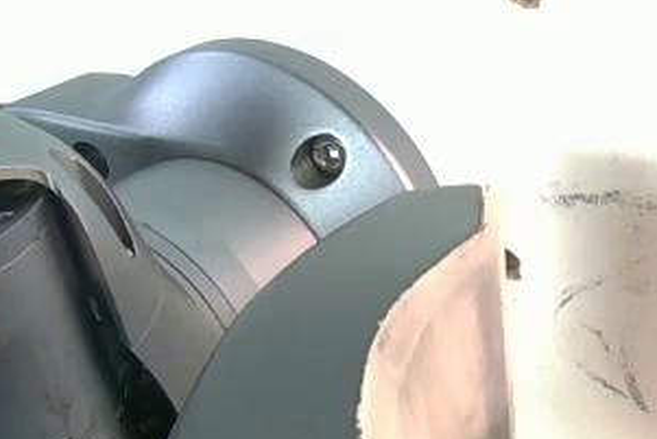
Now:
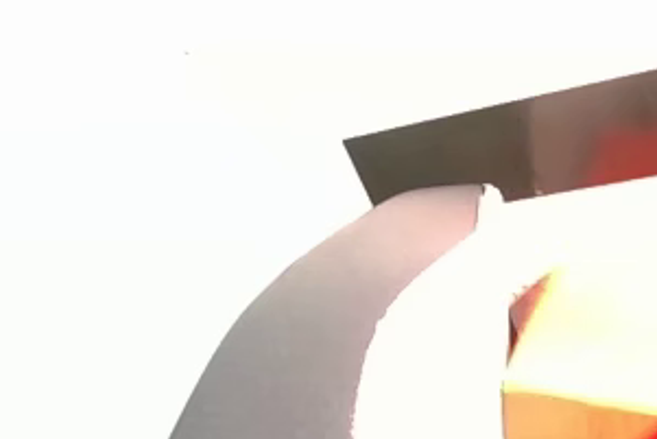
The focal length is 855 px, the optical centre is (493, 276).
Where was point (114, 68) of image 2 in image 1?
out of view
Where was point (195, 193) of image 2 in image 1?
out of view
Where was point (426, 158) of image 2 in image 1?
out of view
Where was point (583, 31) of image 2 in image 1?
out of view
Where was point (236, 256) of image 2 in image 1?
out of view
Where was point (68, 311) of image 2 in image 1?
out of view
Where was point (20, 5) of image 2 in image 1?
out of view
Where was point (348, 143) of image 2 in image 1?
out of view
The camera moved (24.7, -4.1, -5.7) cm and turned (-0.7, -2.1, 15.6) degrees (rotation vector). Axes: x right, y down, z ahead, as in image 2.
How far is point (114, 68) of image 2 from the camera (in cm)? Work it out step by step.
Same point in image 1: out of view, so can't triangulate
Depth by eye: about 15.8 cm
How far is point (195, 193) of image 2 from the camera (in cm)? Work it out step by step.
Same point in image 1: out of view, so can't triangulate
Depth by eye: about 17.1 cm
